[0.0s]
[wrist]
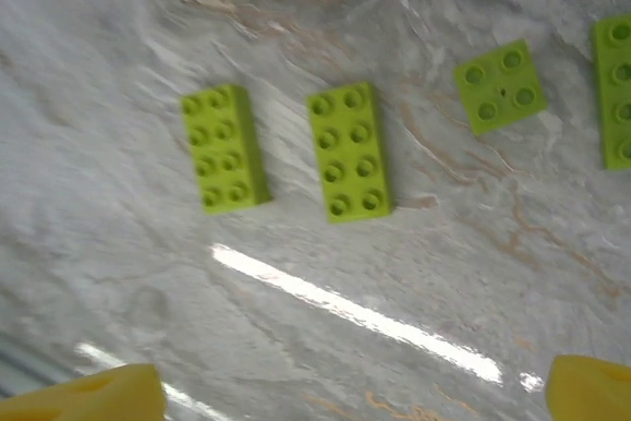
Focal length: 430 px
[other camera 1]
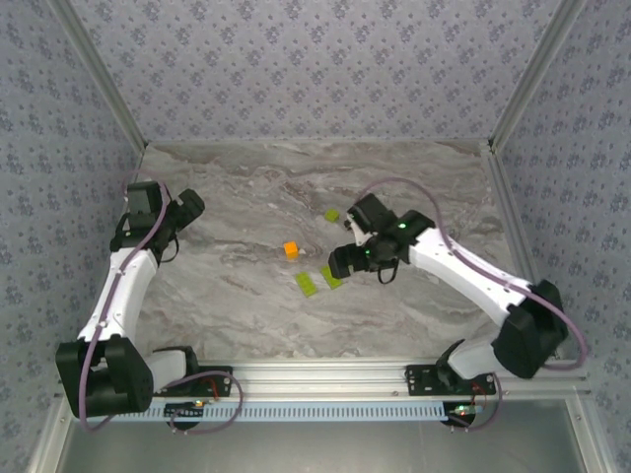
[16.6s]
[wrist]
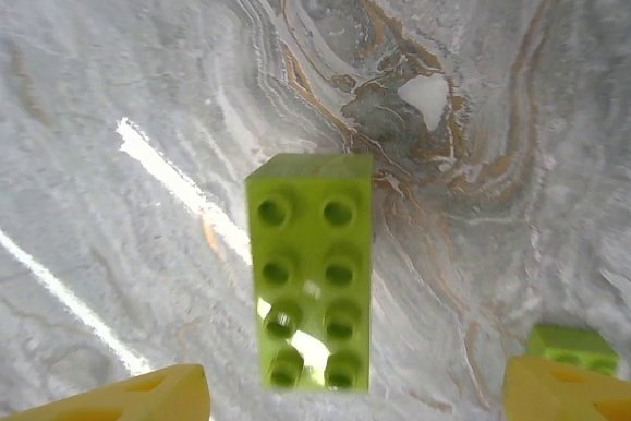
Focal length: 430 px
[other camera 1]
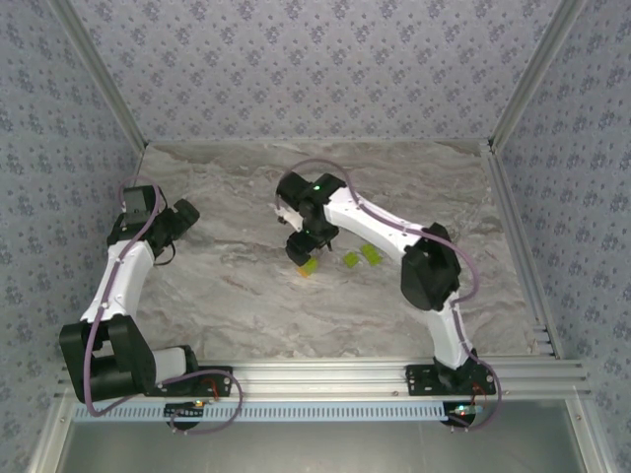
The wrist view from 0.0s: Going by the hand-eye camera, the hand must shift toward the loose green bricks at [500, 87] up.
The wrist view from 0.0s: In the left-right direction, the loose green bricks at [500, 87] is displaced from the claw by 6.4 cm to the right.
